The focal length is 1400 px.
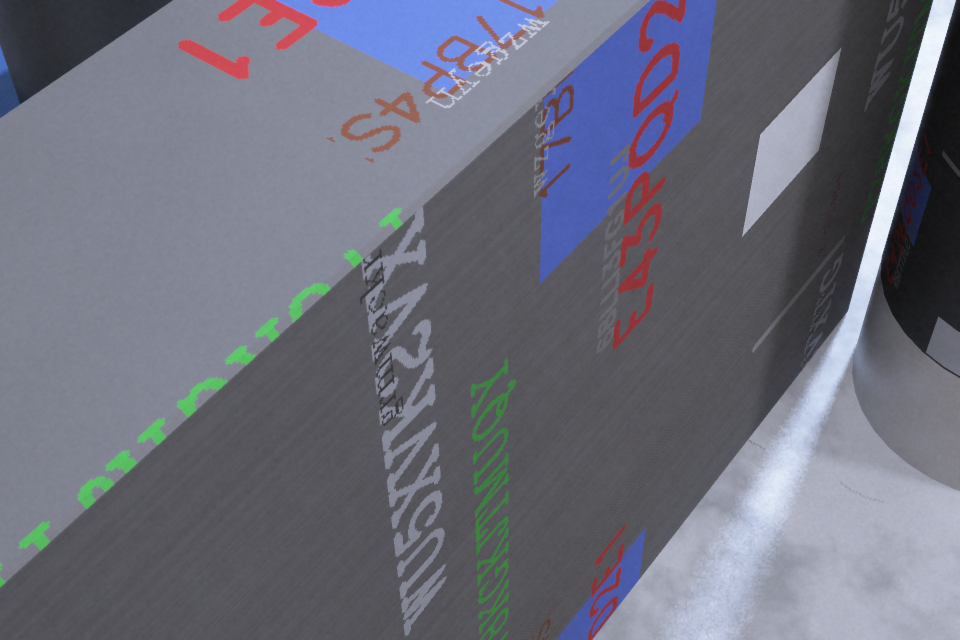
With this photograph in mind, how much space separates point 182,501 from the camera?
0.156 metres

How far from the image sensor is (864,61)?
0.980ft

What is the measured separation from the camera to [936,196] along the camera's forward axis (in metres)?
0.317

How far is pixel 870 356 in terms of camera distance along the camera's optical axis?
0.370m

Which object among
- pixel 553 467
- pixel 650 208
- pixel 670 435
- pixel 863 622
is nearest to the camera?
pixel 650 208

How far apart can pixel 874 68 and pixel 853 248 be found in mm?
75

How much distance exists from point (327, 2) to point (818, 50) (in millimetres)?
113

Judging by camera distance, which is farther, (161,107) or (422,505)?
(422,505)

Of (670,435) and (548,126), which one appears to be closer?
(548,126)

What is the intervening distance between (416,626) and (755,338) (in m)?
0.131

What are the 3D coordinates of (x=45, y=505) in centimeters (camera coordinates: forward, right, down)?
(14.2, -4.4, 1.9)

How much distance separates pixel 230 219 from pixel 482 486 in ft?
0.260

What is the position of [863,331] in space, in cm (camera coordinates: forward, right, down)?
(37.8, 10.3, 0.3)

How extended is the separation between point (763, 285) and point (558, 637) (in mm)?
91

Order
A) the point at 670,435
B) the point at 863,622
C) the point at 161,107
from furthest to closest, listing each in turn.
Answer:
the point at 863,622, the point at 670,435, the point at 161,107

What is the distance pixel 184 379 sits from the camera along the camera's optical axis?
152 millimetres

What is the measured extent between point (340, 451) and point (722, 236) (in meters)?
0.117

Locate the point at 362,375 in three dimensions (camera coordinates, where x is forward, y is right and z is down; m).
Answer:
(0.178, -0.015, 0.007)

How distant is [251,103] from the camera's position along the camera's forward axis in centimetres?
18.2

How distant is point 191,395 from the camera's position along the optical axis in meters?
0.151

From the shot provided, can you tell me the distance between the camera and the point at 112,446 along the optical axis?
0.146 metres

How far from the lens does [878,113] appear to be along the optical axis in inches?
12.93

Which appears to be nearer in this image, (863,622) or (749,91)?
(749,91)
